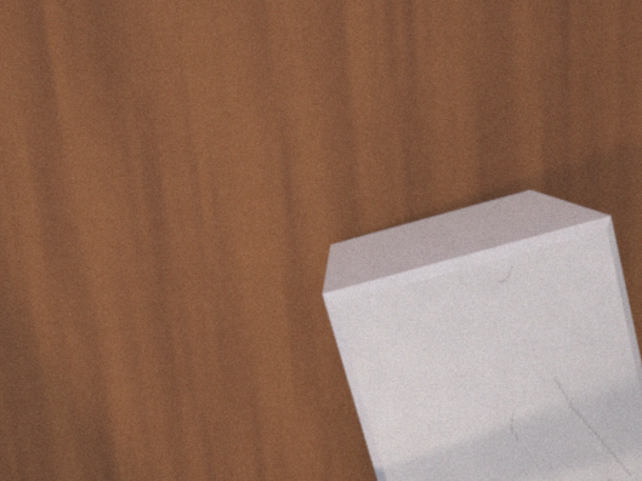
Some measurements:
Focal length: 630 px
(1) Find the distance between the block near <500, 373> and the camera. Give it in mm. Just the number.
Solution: 86
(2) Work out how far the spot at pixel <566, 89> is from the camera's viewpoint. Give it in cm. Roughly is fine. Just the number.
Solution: 12
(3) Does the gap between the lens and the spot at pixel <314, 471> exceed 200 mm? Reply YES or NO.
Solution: NO
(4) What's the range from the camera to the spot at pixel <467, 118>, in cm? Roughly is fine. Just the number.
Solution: 12
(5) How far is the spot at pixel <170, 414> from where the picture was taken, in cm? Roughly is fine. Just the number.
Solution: 13
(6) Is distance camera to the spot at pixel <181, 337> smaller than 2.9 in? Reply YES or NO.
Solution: NO
